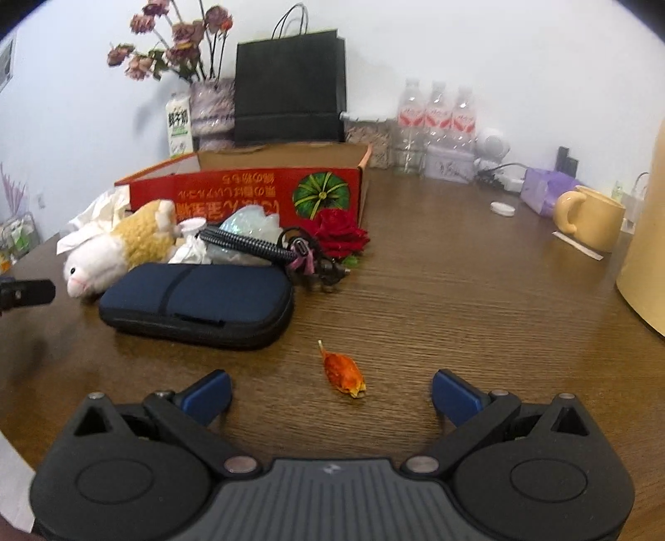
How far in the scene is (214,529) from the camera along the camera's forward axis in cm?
3.6

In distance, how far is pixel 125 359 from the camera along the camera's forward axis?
16.9cm

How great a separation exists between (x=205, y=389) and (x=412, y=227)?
301mm

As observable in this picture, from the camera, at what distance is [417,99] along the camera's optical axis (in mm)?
589

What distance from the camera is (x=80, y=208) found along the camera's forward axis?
1.010 m

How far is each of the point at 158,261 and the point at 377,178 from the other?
0.445 meters

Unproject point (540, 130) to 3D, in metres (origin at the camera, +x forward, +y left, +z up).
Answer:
(0.569, -0.528, 0.432)

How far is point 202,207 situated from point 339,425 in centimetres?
29.6

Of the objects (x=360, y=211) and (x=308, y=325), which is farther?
(x=360, y=211)

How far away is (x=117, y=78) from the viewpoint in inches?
26.33

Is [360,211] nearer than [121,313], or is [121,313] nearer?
[121,313]

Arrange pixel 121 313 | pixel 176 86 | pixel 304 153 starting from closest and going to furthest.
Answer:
1. pixel 121 313
2. pixel 304 153
3. pixel 176 86

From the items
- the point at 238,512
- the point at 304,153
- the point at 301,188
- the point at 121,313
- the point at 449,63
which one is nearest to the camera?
the point at 238,512

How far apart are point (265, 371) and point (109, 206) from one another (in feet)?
0.795

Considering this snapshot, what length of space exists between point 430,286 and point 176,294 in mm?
190

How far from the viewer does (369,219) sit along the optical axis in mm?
366

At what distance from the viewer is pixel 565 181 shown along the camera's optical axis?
41.7cm

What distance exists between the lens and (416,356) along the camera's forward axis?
17.8 centimetres

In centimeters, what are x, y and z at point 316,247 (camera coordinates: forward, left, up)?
(22.5, 1.2, 3.9)

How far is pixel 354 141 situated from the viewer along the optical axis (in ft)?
2.016

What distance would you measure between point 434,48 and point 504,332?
71.7 centimetres

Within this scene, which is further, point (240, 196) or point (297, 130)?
point (297, 130)

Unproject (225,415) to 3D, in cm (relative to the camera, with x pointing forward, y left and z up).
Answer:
(14.3, 5.5, -5.8)
